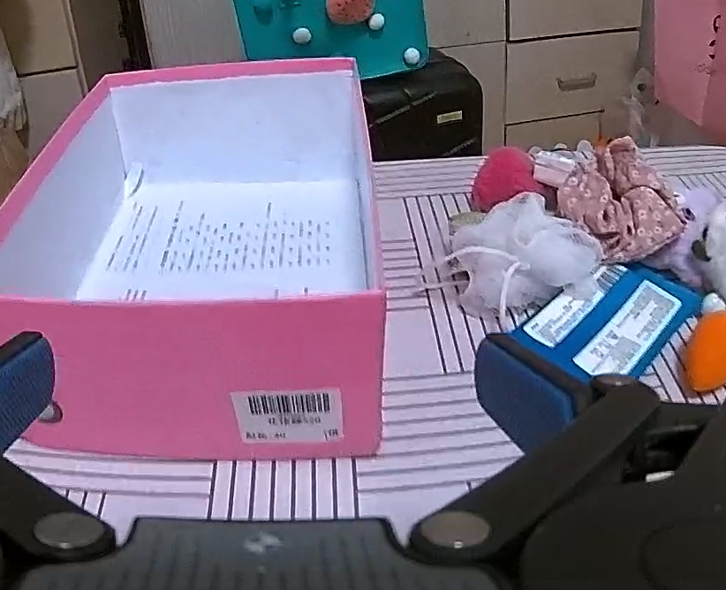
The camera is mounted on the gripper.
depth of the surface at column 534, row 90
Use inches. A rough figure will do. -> 52 inches
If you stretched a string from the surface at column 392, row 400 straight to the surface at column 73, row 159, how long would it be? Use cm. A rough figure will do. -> 27 centimeters
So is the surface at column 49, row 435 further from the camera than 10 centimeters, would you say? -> yes
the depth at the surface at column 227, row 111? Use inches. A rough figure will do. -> 20 inches
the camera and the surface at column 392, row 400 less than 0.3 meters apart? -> no
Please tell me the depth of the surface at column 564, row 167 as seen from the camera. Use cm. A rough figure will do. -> 46 centimeters
